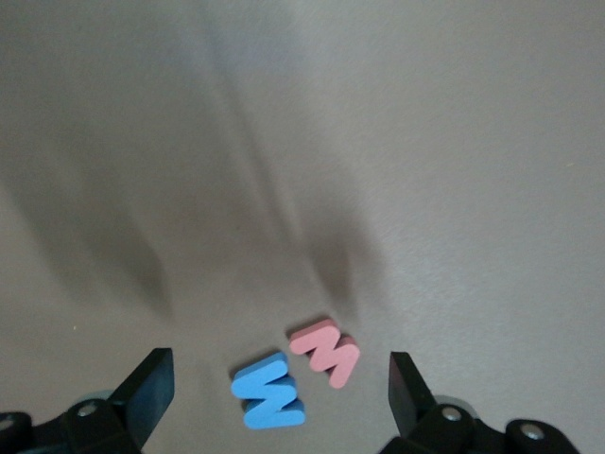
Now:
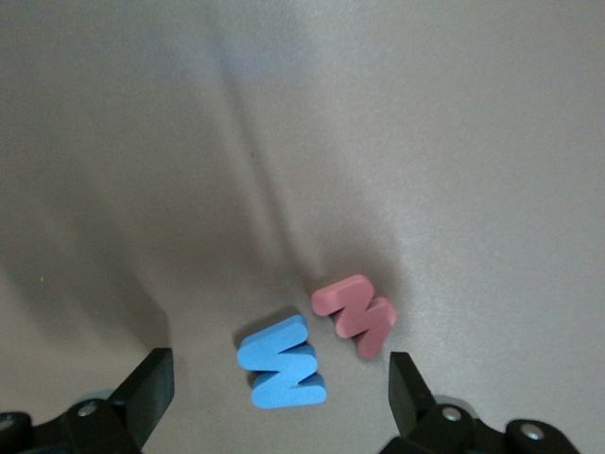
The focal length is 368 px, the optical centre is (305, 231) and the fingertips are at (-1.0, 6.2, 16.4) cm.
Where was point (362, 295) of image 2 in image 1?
[331, 337]
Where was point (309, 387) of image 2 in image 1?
[291, 411]
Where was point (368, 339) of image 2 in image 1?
[336, 372]
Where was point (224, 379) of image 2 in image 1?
[221, 405]
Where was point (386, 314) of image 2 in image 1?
[351, 351]
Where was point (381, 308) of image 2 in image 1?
[347, 347]
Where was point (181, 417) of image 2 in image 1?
[185, 435]
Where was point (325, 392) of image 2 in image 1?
[305, 414]
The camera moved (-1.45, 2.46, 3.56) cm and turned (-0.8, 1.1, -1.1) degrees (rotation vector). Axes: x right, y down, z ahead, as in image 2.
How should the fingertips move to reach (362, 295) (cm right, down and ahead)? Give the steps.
Match in image 1: (331, 337)
Lens distortion: small
With the camera's turn undone = (331, 337) rotated by (0.8, -1.1, 1.1) degrees = (322, 332)
Parallax in x = 322 - 362 = -40 px
Pixels from centre = 322 - 305 = 17 px
Depth = (focal length * move right - pixels from centre * move ahead) / parallax = (368 * (-1.45) - 17 * 3.56) / (-40) = (-533.6 - 60.52) / (-40) = -594.12 / (-40) = 14.9 cm
Right of the camera = (x - centre x) * depth / focal length = (362 - 305) * 14.9 / 368 = 2.3 cm
Down from the camera = (y - centre y) * depth / focal length = (295 - 231) * 14.9 / 368 = 2.6 cm
Offset = (right, down, depth) - fingertips = (2.3, 2.6, 14.9) - (-1.0, 6.2, 16.4) = (3.3, -3.6, -1.5) cm
Between the fingers? no
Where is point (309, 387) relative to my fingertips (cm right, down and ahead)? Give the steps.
Match in image 1: (291, 411)
Lens distortion: small
With the camera's turn undone = (291, 411) rotated by (0.8, -1.1, 1.1) degrees = (281, 404)
Parallax in x = 281 - 309 = -28 px
Pixels from centre = 281 - 305 = -24 px
Depth = (focal length * move right - pixels from centre * move ahead) / parallax = (368 * (-1.45) - (-24) * 3.56) / (-28) = (-533.6 - (-85.44)) / (-28) = -448.16 / (-28) = 16.0 cm
Right of the camera = (x - centre x) * depth / focal length = (309 - 305) * 16.0 / 368 = 0.2 cm
Down from the camera = (y - centre y) * depth / focal length = (387 - 231) * 16.0 / 368 = 6.8 cm
Offset = (right, down, depth) - fingertips = (0.2, 6.8, 16.0) - (-1.0, 6.2, 16.4) = (1.2, 0.6, -0.4) cm
Between the fingers? yes
